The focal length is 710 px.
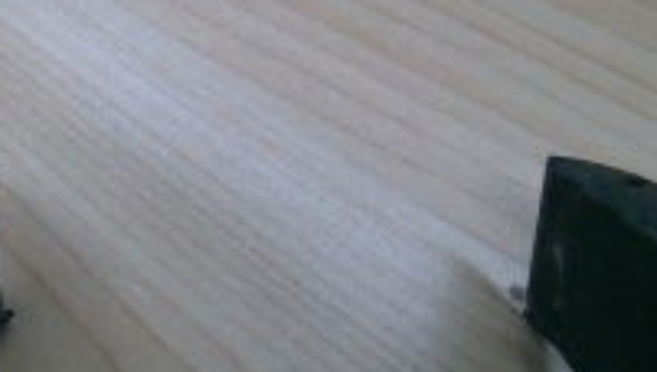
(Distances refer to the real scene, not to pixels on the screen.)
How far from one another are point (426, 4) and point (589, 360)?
79mm

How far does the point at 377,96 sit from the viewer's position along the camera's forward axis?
13.2cm

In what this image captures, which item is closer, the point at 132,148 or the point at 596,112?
the point at 132,148

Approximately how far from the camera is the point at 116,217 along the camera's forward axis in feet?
0.364

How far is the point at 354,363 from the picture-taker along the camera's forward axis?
10.9 cm

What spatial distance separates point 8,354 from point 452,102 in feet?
0.286

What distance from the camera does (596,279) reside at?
8.8 cm

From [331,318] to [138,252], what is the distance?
0.031 meters

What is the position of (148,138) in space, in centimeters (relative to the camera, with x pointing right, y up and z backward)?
(-3.1, 0.8, -11.9)

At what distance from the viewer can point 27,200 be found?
109 millimetres

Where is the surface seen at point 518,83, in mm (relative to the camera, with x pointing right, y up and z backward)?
(34, 19, -139)

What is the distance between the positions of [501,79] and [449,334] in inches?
2.01

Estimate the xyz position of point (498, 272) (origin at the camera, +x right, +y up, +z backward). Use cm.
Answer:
(2.6, -1.4, -12.1)

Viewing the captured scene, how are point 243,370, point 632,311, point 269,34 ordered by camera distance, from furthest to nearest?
point 269,34 > point 243,370 > point 632,311

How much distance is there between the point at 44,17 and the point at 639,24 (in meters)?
0.117

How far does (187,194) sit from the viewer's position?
0.378 ft

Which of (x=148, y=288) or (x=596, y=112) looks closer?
(x=148, y=288)

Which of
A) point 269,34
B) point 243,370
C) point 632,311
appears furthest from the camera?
point 269,34

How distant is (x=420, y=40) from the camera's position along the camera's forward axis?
14.0 centimetres

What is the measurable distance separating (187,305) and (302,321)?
0.69 inches

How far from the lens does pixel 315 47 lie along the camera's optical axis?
13.4cm

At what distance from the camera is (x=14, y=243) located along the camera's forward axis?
0.106m

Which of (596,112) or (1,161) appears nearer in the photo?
(1,161)
